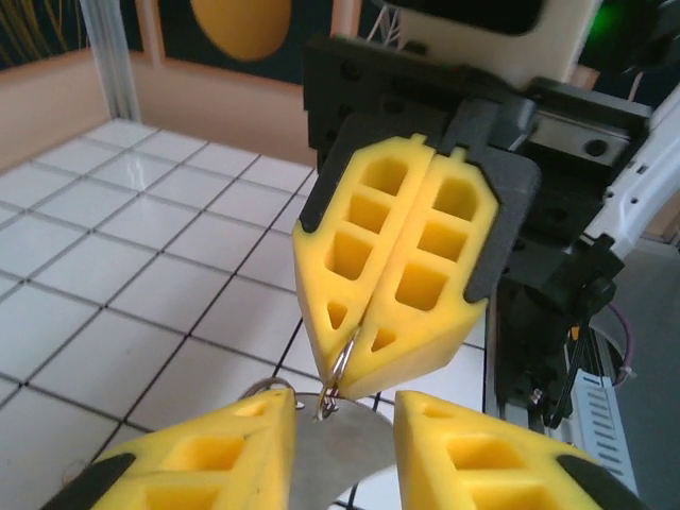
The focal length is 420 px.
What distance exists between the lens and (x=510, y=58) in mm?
117

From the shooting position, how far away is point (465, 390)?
413mm

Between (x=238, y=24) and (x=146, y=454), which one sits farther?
(x=238, y=24)

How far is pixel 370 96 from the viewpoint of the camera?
0.129m

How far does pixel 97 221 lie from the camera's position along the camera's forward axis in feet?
1.798

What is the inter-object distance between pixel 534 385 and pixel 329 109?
385 mm

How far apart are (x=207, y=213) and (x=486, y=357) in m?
0.407

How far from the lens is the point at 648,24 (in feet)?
0.575

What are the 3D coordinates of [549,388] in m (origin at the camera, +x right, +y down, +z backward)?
(0.209, 0.129, -0.412)

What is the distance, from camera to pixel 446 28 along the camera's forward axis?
119mm

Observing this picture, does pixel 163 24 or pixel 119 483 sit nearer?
pixel 119 483

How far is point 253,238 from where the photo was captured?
1.830 ft

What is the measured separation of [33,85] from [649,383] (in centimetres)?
93.6

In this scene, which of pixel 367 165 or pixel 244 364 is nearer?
pixel 367 165

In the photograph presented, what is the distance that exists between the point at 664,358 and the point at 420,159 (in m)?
0.528

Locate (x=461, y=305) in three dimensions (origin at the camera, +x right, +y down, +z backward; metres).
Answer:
(0.029, 0.011, -0.097)

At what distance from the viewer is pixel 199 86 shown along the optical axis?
2.518 ft

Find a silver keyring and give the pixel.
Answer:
(342, 363)
